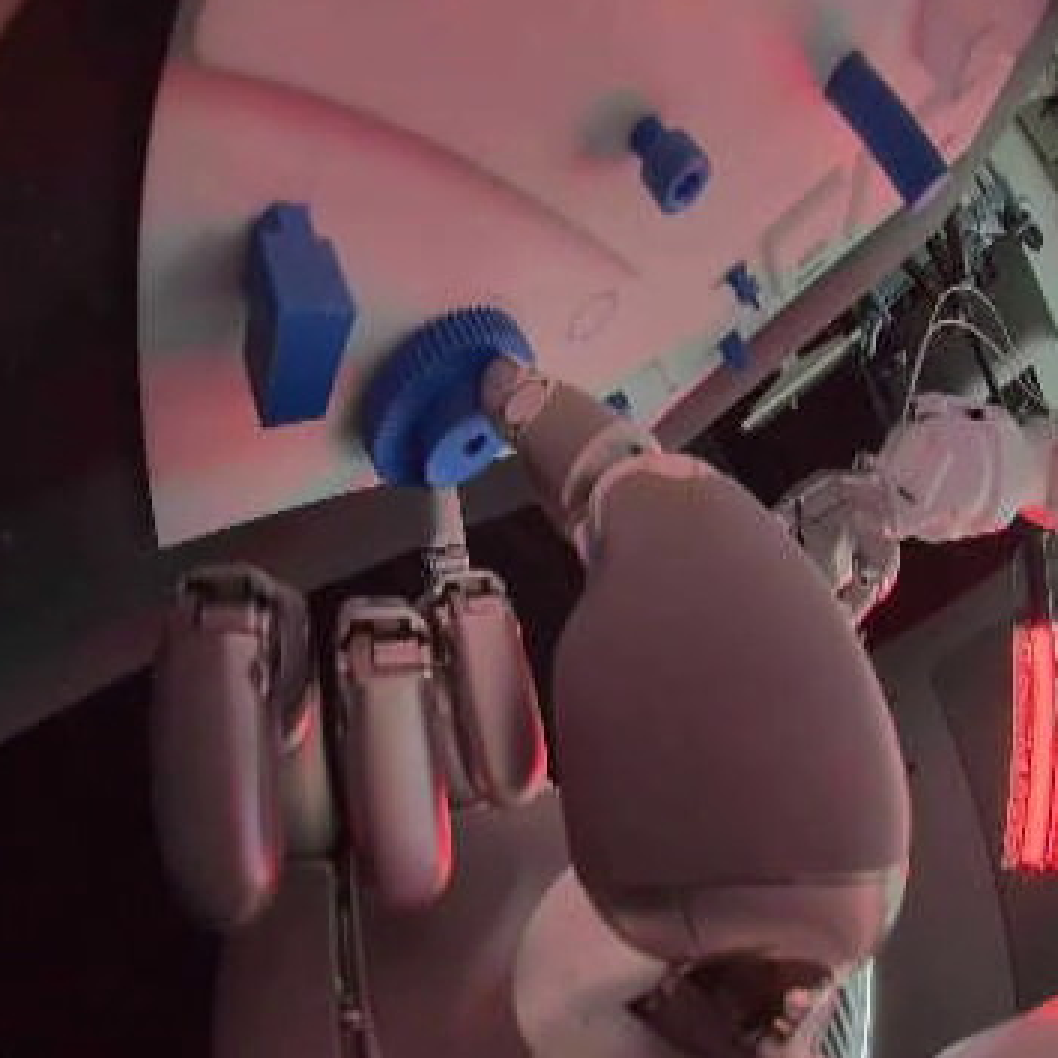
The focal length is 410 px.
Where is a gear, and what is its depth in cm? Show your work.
Location: (443, 398)
Endpoints: (412, 484), (469, 308)
Span in pixels = sqrt((469 - 412)^2 + (484 - 308)^2) = 185 px
Actual span ≈ 5.1 cm
Distance = focal length * actual span / span in pixels = 410 * 5.1 / 185 = 11.3 cm
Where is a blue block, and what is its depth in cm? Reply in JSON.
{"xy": [300, 309], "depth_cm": 4.9}
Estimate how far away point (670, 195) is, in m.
0.072
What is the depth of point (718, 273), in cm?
17.9
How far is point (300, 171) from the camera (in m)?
0.048
